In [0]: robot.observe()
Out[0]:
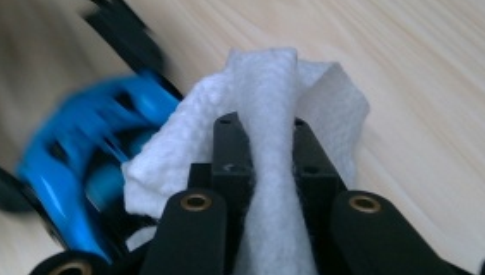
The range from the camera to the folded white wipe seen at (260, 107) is 9 cm.
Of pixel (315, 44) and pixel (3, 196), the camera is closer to pixel (3, 196).
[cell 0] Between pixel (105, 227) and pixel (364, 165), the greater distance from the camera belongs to pixel (364, 165).
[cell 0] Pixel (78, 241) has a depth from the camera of 12 cm.
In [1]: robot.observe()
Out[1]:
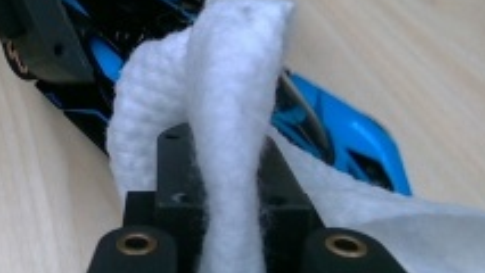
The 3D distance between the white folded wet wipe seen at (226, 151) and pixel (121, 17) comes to 10 cm.
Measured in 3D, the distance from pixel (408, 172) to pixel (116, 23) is 11 cm.
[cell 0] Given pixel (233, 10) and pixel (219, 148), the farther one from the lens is pixel (233, 10).
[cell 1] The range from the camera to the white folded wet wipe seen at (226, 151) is 9 cm.
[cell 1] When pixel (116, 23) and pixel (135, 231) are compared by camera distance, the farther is pixel (116, 23).
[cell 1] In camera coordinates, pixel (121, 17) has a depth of 16 cm.
